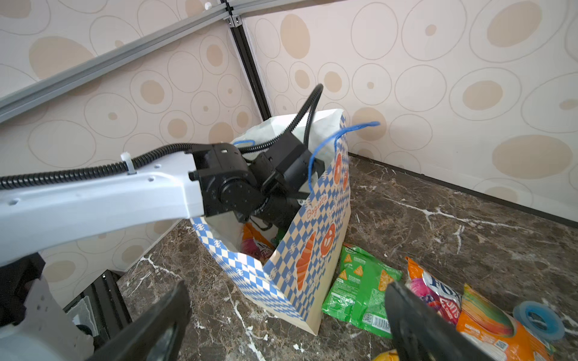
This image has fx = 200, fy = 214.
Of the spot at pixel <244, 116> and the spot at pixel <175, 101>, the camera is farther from the spot at pixel <244, 116>.
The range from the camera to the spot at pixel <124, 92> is 51 centimeters.
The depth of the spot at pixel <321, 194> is 27 centimeters.
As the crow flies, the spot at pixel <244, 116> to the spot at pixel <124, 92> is 38 centimeters.
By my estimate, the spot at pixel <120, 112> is 52 centimeters from the camera.
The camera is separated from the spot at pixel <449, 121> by 46 centimeters.
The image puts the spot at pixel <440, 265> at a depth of 41 centimeters.
